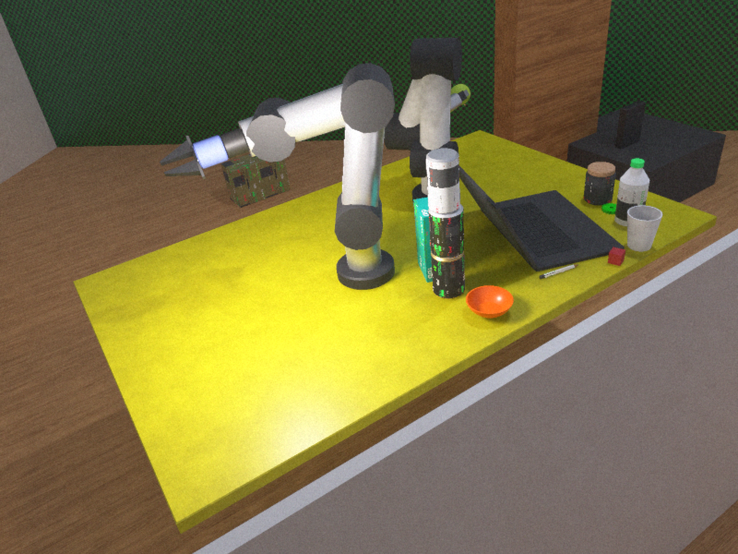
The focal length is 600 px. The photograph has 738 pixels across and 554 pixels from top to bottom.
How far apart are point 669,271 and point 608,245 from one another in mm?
668

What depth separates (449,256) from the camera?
1.300m

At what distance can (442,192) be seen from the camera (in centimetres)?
121.9

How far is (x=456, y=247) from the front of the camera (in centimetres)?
129.2

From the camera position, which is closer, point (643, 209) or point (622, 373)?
point (622, 373)

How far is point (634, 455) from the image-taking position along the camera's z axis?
1.003 m

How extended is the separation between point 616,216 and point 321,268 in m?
0.782

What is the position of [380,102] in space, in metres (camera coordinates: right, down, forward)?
(0.023, -0.347, 1.189)

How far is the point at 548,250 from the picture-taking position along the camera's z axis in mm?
1471

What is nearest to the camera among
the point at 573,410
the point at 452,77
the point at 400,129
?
the point at 573,410

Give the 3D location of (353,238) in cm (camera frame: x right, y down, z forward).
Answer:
(-3.5, -8.8, 136.5)

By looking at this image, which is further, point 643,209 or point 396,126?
point 396,126

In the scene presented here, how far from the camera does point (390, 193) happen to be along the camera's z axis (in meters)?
1.846

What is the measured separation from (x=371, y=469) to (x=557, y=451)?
348 millimetres

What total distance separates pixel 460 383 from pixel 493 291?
0.735 m

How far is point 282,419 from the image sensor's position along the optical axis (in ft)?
3.671

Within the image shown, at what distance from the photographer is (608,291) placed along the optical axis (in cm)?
232.4
